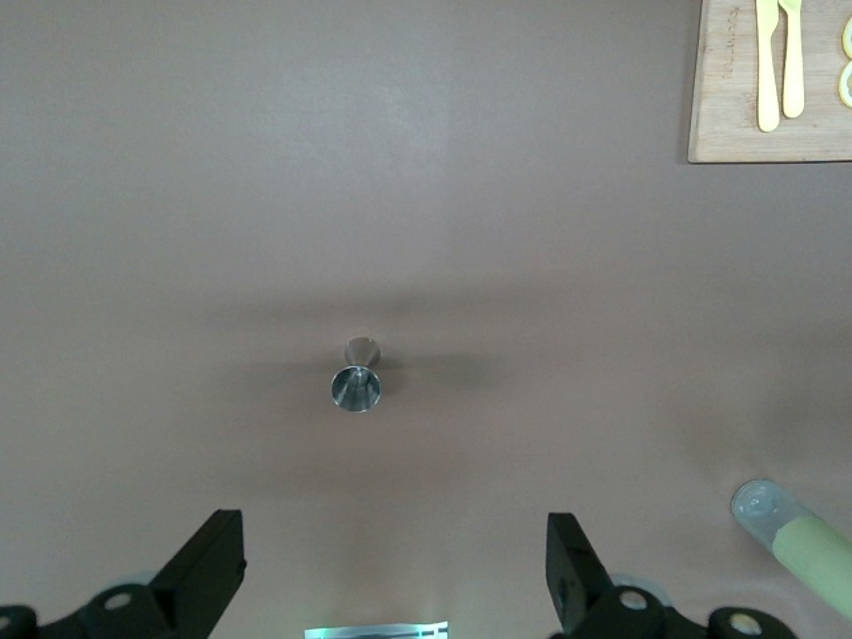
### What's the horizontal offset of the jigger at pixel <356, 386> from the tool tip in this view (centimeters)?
My estimate is 6 centimeters to the left.

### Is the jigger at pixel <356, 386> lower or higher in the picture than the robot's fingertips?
The jigger at pixel <356, 386> is higher in the picture.

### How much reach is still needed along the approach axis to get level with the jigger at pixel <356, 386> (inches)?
Something like 13 inches.

